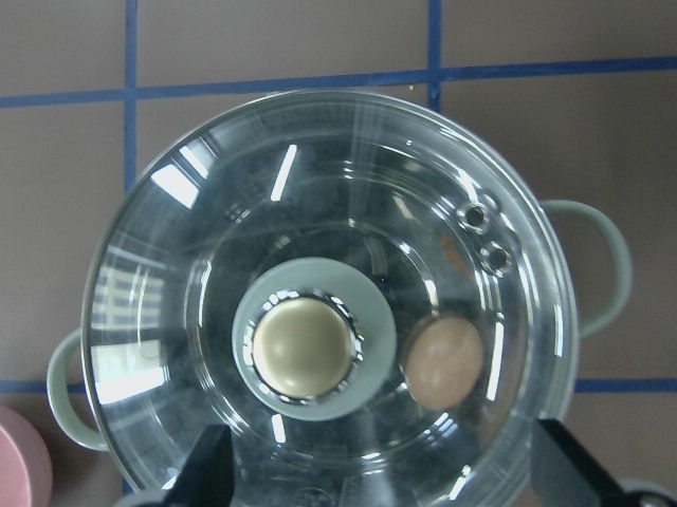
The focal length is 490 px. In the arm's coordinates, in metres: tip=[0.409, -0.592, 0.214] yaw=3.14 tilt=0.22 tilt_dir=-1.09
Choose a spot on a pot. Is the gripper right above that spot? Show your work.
Pot: pixel (330, 277)
Spot straight below the gripper: (387, 358)
Error right in the image: about -0.021 m
Error up in the image: about 0.054 m
Image right, in the arm's axes = (cos(yaw), sin(yaw)) = (cos(3.14), sin(3.14)) = (-1.000, 0.002)
Image up, in the arm's axes = (-sin(yaw), cos(yaw)) = (-0.002, -1.000)
Move = error right * image right + error up * image up = -0.021 * (-1.000, 0.002) + 0.054 * (-0.002, -1.000) = (0.021, -0.054) m
Goal = tip + move = (0.409, -0.592) + (0.021, -0.054) = (0.430, -0.646) m
Distance to move = sqrt(0.021^2 + (-0.054)^2) = 0.058 m
Lined up (within 0.02 m)? 0.058 >= 0.02, so no
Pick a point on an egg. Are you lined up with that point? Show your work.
Egg: pixel (445, 358)
Spot straight below the gripper: (387, 358)
Error right in the image: about 0.036 m
Error up in the image: about 0.008 m
Image right, in the arm's axes = (cos(yaw), sin(yaw)) = (cos(3.14), sin(3.14)) = (-1.000, 0.002)
Image up, in the arm's axes = (-sin(yaw), cos(yaw)) = (-0.002, -1.000)
Move = error right * image right + error up * image up = 0.036 * (-1.000, 0.002) + 0.008 * (-0.002, -1.000) = (-0.036, -0.008) m
Goal = tip + move = (0.409, -0.592) + (-0.036, -0.008) = (0.373, -0.600) m
Distance to move = sqrt((-0.036)^2 + (-0.008)^2) = 0.037 m
Lined up (within 0.02 m)? 0.037 >= 0.02, so no
